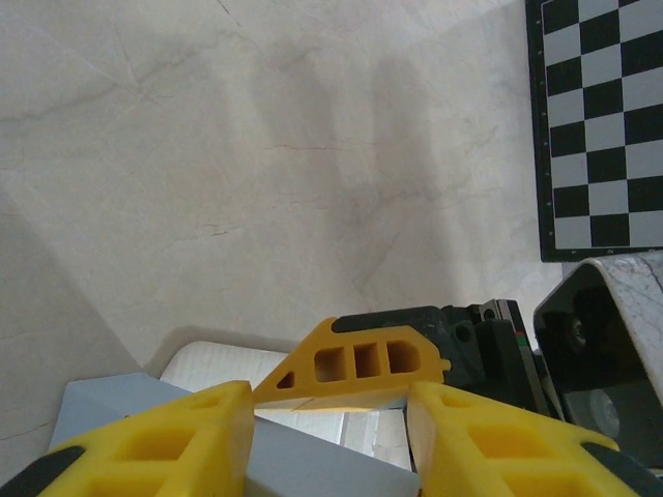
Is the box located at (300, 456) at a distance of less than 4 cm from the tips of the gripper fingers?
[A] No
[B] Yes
[B] Yes
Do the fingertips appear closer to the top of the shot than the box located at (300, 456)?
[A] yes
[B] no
[A] yes
